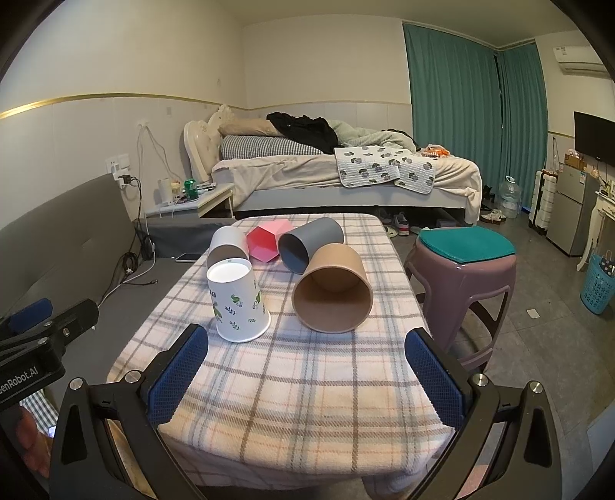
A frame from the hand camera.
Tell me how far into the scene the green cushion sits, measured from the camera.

The camera is 20.6 inches from the green cushion.

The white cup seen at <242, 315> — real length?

3.9 inches, roughly.

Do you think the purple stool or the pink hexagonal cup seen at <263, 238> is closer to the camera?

The pink hexagonal cup is the nearer one.

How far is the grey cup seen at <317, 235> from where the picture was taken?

It's roughly 14.8 inches from the lens.

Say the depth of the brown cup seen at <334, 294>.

The depth is 12.8 inches.

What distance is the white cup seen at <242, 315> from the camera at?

Roughly 9.9 inches from the viewpoint.

